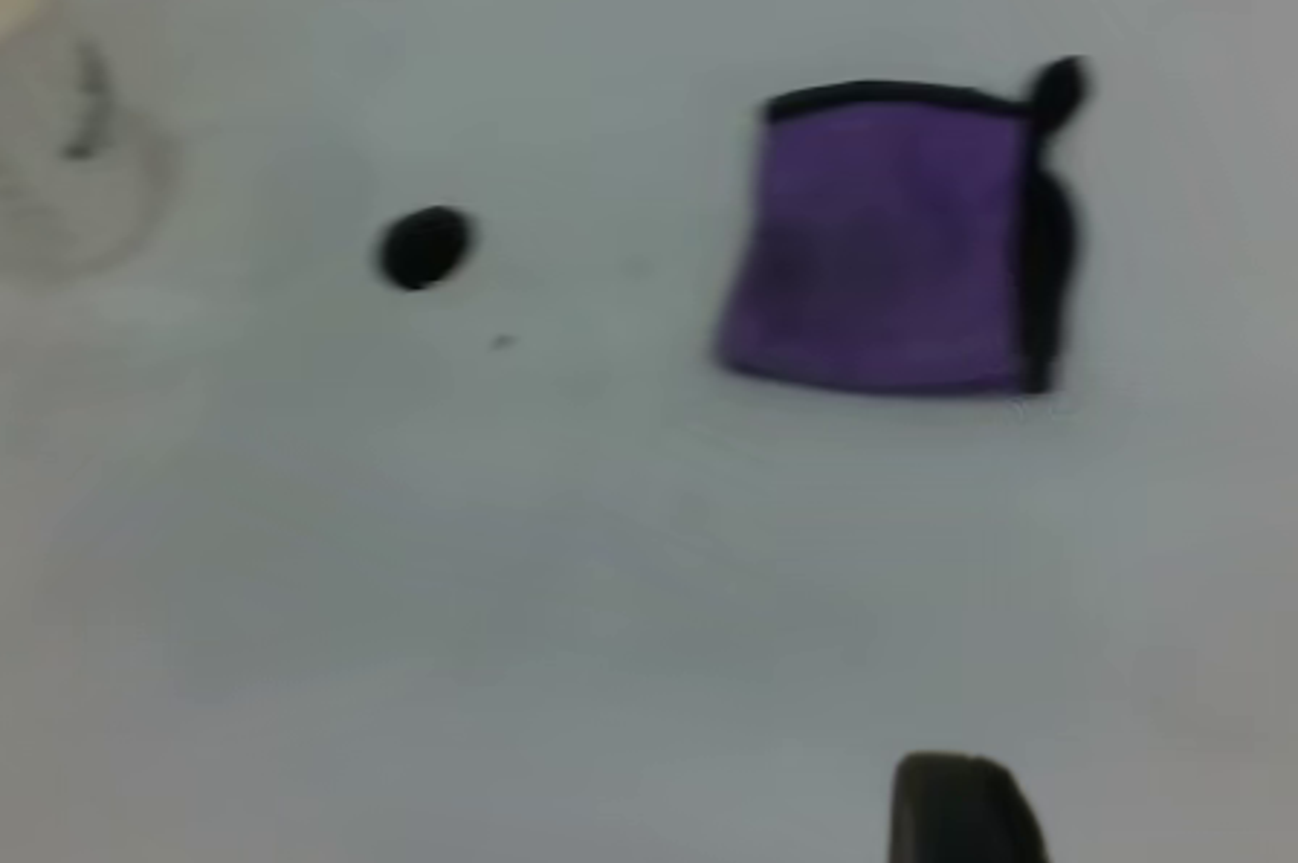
Would making a life-size cutout of the rag near 893,241 as large as the stain near 427,247 really is require scaling it up?

no

Which border of the image, right or left, is farther from the rag near 893,241?

left

Drawing a vertical line through the stain near 427,247, how many of the rag near 893,241 and the stain near 427,247 lie strictly to its left in the picture: none or one?

none

With a close-up lens at one fixed working distance, which of the stain near 427,247 or the rag near 893,241 would take less scanning to image completely?

the stain

